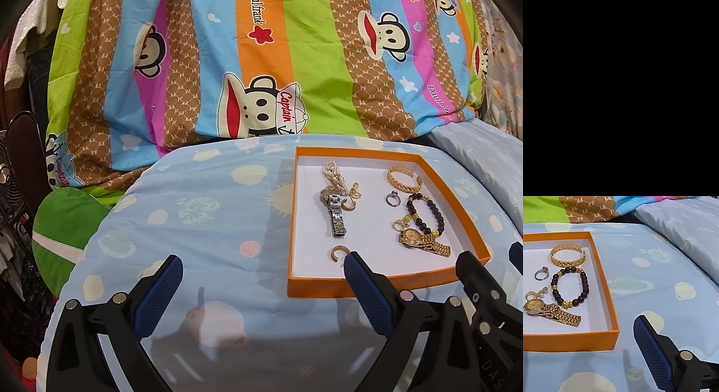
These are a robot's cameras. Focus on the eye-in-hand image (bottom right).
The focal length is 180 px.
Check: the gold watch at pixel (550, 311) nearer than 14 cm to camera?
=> no
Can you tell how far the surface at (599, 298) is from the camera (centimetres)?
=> 21.8 cm
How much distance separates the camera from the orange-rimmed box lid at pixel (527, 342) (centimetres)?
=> 13.8 cm
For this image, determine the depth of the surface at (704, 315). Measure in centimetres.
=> 22.4 cm
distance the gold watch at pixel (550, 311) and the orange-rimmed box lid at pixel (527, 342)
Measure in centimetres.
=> 4.7 cm
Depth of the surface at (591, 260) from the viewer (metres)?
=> 0.279 m
